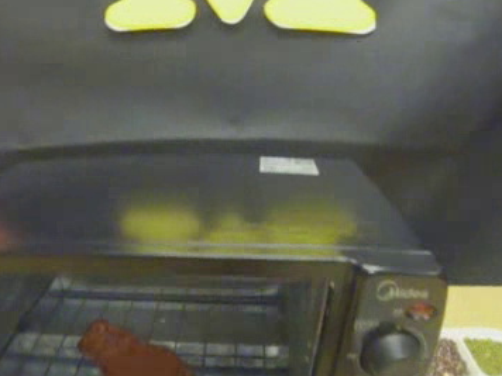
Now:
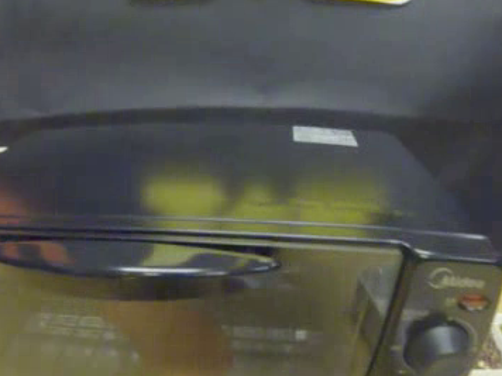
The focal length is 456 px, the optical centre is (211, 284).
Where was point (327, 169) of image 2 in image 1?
[293, 196]
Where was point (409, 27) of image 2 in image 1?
[373, 56]
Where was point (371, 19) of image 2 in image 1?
[337, 49]
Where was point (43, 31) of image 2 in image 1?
[26, 65]
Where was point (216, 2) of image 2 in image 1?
[190, 36]
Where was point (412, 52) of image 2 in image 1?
[376, 81]
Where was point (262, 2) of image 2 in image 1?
[234, 35]
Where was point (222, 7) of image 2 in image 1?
[196, 41]
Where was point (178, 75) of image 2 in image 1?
[153, 108]
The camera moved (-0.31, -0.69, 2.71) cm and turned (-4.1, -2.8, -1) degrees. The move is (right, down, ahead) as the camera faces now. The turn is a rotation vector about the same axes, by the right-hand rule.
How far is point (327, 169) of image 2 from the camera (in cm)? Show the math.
Same point in image 1: (293, 196)
Lens distortion: too large to triangulate
Estimated depth ≈ 27.0 cm
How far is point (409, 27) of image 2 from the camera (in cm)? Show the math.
Same point in image 1: (373, 56)
Lens distortion: too large to triangulate
Estimated depth ≈ 44.6 cm
